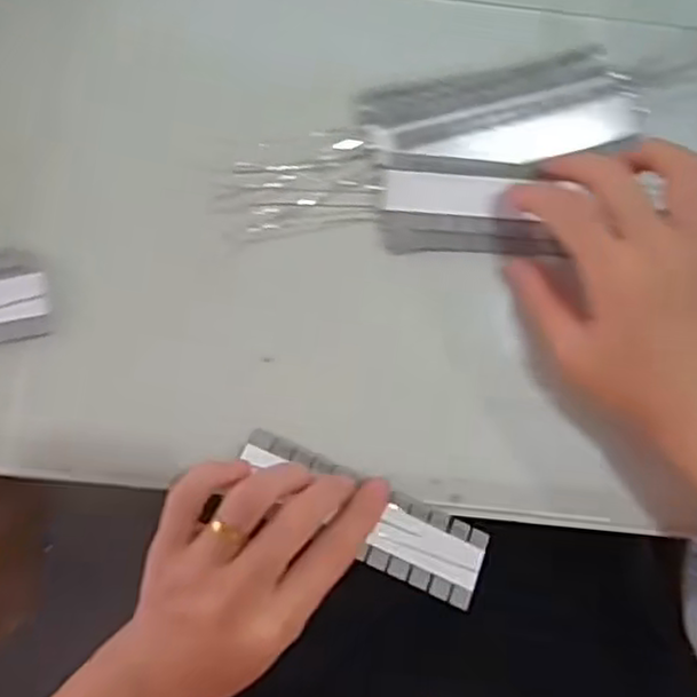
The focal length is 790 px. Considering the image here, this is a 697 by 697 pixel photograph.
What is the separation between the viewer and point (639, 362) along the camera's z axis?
13.24 inches

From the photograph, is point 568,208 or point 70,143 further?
point 70,143

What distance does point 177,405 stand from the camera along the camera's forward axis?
40.6cm

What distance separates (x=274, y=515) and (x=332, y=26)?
254 millimetres

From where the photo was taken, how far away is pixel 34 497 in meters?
1.02

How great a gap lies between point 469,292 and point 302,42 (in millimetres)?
160

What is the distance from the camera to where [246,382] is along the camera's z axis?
0.41 metres

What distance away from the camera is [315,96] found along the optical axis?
412 mm

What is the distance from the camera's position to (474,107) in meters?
0.40

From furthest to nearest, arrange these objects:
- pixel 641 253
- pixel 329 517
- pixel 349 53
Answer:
pixel 349 53
pixel 329 517
pixel 641 253

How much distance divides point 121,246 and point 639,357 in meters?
0.25

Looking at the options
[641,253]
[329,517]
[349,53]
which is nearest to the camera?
[641,253]

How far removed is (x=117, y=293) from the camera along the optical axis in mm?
404

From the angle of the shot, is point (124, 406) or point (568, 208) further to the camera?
point (124, 406)

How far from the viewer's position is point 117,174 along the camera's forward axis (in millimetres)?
406

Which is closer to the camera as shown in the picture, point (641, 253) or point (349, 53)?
point (641, 253)

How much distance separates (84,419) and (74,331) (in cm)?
4.3

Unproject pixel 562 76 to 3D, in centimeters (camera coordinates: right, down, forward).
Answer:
(11.2, -14.2, 39.8)

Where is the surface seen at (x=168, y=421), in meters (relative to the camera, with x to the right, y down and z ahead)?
(-0.088, 0.035, 0.406)

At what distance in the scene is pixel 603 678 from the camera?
0.50 m

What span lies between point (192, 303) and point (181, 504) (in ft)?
0.34

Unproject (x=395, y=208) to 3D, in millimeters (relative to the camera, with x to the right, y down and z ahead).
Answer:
(25, -72, 401)

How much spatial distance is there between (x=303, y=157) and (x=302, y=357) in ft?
0.33
